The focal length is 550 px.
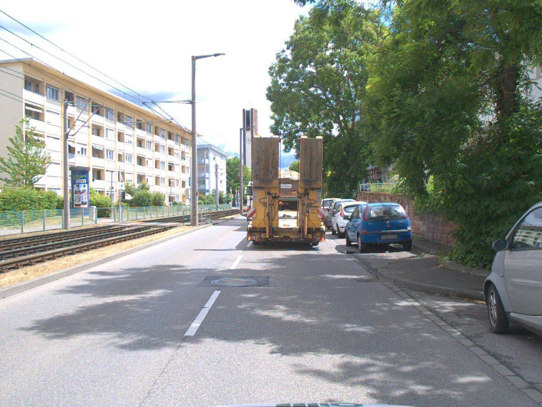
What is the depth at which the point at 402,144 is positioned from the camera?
964 cm

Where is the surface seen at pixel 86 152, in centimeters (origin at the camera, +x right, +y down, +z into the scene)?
(-2249, -591, 6763)

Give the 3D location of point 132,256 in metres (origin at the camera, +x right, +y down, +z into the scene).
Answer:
(-3.79, 1.38, 15.16)

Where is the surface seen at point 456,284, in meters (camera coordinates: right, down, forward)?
(3.14, 1.30, 9.18)

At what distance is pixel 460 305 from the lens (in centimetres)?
802

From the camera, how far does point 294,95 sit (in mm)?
37165

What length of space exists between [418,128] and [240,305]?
169 inches

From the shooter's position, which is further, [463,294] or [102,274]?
[102,274]

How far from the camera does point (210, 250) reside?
17073mm

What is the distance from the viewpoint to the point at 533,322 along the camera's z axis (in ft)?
18.6

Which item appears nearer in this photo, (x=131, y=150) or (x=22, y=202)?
(x=22, y=202)

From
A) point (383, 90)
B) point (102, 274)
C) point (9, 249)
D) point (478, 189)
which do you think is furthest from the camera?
point (9, 249)

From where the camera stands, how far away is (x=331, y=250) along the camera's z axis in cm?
1763

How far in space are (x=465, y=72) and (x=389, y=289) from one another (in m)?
4.07

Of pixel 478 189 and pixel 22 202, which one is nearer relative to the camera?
pixel 478 189

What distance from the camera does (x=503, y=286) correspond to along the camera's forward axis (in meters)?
6.19

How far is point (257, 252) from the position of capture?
54.9ft

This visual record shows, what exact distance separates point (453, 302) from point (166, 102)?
85.8 ft

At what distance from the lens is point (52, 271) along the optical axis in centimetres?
1223

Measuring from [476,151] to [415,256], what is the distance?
3011 millimetres

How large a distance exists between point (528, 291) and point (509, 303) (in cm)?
46

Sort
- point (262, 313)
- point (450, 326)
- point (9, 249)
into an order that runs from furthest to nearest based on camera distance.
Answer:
point (9, 249) > point (262, 313) > point (450, 326)

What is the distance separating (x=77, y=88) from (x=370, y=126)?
198ft
